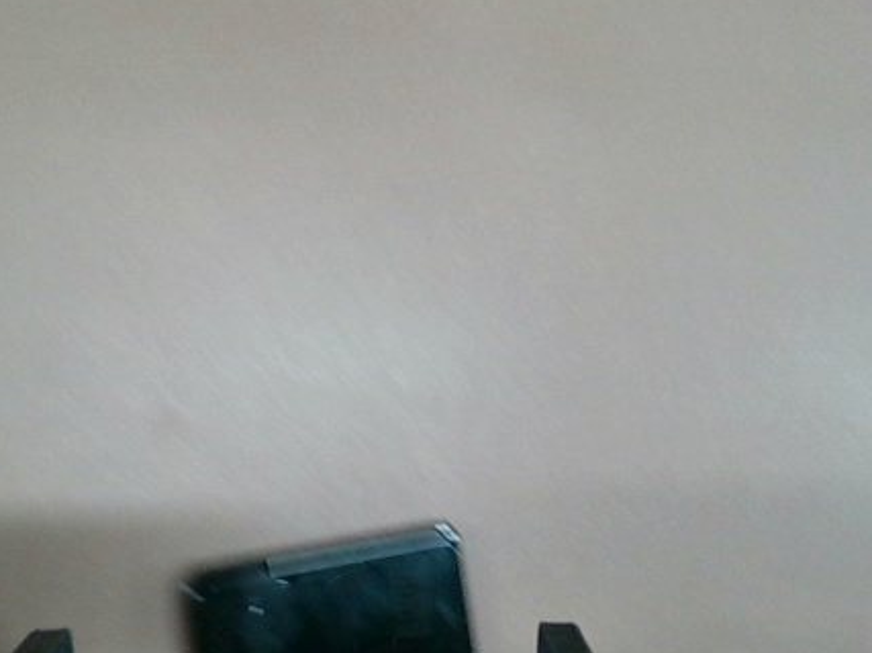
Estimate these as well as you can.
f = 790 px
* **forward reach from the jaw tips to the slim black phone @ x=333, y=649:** 3.7 centimeters
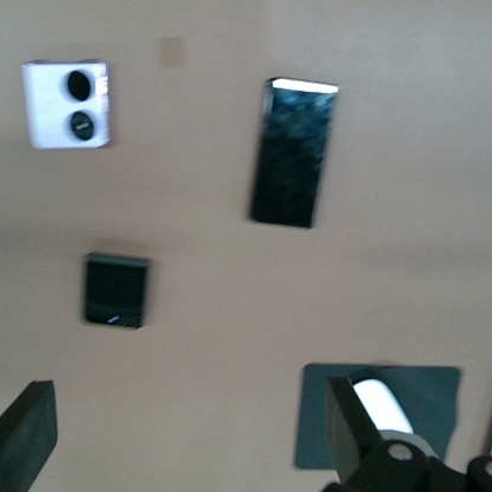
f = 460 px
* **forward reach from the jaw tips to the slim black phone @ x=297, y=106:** 33.0 centimeters
